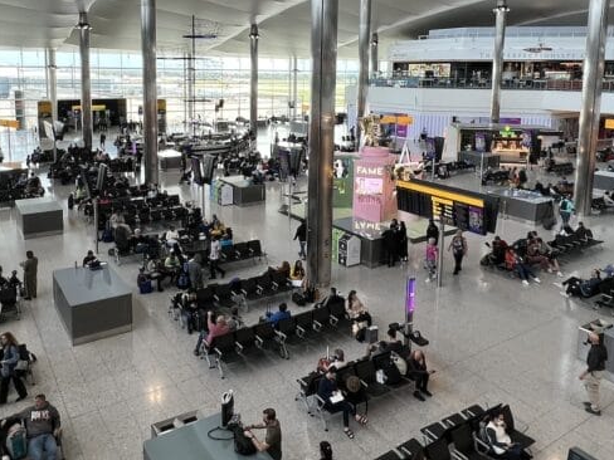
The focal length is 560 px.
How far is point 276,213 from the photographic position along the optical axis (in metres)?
18.6

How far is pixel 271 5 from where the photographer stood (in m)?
33.0

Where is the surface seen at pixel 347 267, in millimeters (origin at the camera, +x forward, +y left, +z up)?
(13563, -926, -789)

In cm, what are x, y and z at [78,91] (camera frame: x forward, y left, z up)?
(4809, 2087, 1269)

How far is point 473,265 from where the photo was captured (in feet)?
45.7

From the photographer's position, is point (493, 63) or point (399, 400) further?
point (493, 63)

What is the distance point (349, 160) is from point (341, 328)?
18.1 feet

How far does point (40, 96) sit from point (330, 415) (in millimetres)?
46077

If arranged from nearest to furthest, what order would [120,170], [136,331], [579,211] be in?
[136,331] < [579,211] < [120,170]

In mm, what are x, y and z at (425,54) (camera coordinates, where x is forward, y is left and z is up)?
(39947, -8715, 13066)

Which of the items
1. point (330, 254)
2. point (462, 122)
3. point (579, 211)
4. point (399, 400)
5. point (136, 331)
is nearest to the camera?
point (399, 400)

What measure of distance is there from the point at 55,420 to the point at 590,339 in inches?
275

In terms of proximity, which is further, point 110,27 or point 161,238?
point 110,27

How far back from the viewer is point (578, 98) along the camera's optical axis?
30.6 meters

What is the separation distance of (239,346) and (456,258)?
6.24 m

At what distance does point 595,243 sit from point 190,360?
11.3 m

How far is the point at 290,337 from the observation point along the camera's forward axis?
9561 mm

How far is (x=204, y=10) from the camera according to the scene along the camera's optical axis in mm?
33706

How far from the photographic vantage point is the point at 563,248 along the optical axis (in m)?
14.1

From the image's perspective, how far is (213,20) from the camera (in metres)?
36.5

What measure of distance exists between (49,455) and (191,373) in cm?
253

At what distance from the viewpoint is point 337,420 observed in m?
7.60

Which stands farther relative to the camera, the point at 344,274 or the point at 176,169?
the point at 176,169
